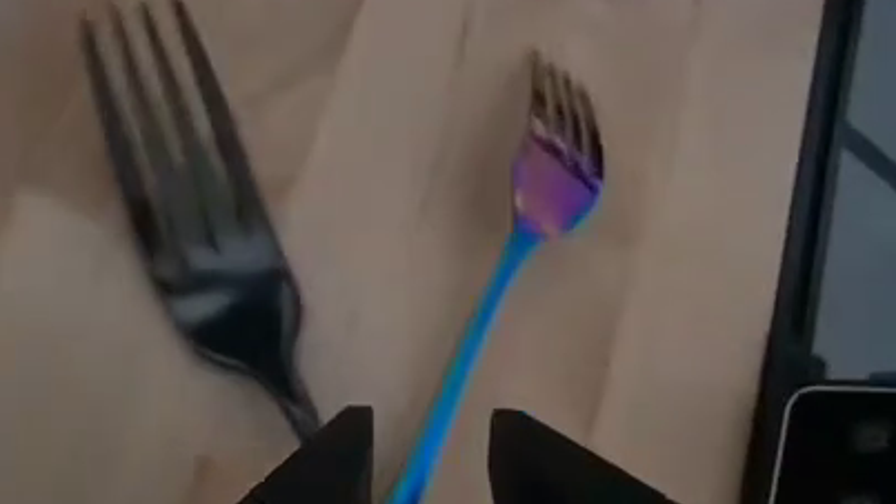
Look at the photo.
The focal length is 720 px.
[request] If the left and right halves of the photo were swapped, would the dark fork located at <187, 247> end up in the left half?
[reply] no
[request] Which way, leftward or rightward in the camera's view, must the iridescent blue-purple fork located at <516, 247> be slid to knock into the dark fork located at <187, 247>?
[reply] leftward
